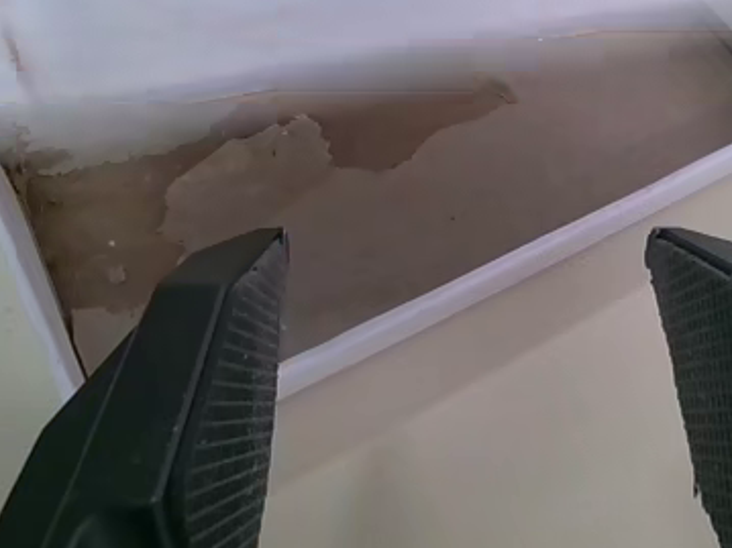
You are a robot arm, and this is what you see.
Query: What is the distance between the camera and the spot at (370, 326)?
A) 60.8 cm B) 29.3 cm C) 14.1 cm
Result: C) 14.1 cm
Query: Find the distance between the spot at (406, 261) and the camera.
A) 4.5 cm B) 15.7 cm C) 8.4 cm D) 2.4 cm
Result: B) 15.7 cm
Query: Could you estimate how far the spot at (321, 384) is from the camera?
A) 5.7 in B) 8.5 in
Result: A) 5.7 in
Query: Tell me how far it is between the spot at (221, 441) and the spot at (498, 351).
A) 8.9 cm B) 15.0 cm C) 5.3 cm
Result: A) 8.9 cm
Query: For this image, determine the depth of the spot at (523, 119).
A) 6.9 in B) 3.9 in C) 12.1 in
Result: A) 6.9 in
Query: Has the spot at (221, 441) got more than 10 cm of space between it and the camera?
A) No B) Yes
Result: A) No
